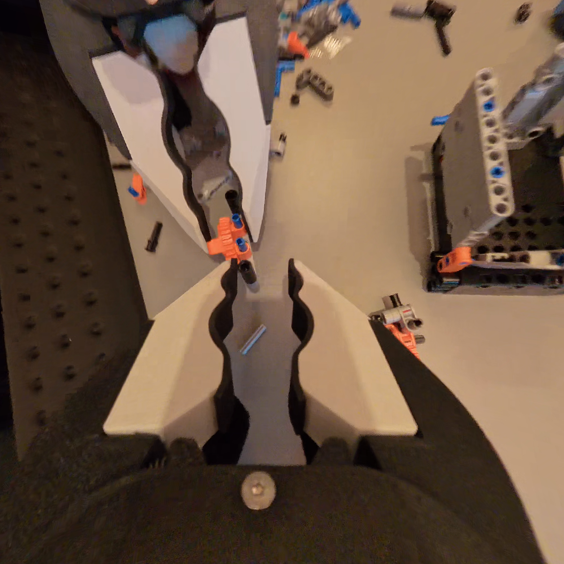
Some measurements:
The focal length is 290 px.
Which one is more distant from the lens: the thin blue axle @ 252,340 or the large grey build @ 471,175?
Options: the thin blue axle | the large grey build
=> the thin blue axle
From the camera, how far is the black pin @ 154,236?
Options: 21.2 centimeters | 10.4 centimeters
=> 21.2 centimeters
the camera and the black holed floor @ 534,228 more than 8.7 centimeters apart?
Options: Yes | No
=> Yes
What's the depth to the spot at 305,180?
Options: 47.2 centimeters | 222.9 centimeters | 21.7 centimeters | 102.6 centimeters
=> 21.7 centimeters
